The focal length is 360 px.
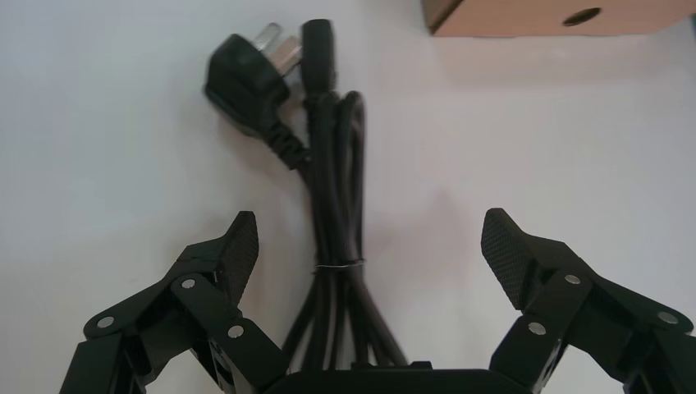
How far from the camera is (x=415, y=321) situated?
187mm

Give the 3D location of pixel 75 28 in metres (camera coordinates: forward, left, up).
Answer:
(0.169, 0.131, 0.082)

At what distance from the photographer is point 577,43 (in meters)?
0.23

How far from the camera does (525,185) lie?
0.21m

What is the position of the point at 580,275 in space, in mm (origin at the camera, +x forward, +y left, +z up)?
(100, -65, -21)

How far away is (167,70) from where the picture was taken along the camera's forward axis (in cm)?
17.7

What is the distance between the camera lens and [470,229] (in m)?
0.20

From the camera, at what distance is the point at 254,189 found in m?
0.18

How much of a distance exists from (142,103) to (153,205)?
0.165 feet

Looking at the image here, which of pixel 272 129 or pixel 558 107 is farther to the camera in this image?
pixel 558 107

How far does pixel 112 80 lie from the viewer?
0.17 m

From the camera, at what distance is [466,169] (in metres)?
0.20

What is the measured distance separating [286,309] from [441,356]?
3.36 inches

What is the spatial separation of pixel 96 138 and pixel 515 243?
0.606ft

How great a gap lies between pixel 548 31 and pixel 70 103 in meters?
0.27

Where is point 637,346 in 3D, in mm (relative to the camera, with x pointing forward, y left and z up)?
(88, -71, -36)

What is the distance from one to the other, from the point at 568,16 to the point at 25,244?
0.973 ft

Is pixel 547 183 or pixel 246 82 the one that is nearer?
pixel 246 82

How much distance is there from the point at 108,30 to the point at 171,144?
0.207 feet

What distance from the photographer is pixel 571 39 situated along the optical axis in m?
0.23
